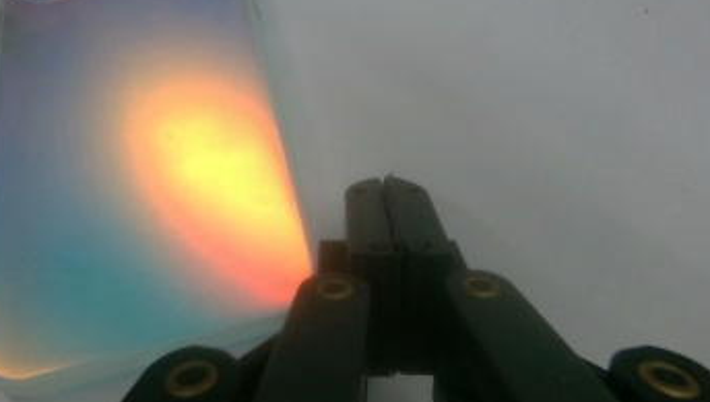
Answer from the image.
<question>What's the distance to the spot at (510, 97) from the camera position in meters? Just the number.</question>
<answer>0.136</answer>
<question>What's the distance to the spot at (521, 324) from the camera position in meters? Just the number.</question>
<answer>0.061</answer>
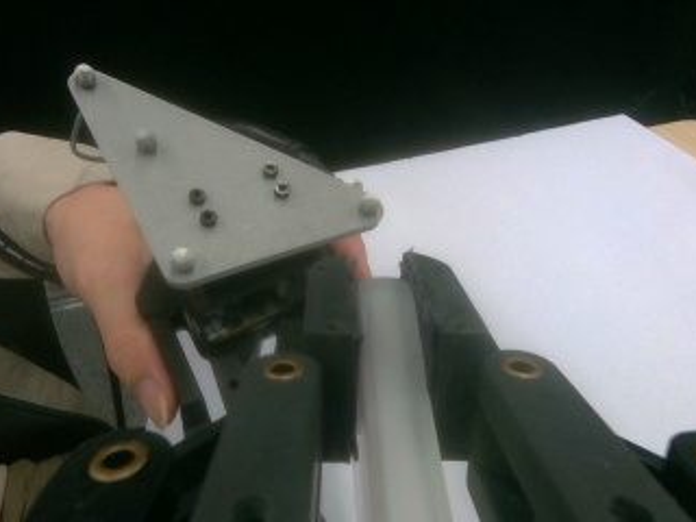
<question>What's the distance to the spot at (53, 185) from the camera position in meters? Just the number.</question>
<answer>0.222</answer>
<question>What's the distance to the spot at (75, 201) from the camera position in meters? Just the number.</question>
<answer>0.214</answer>
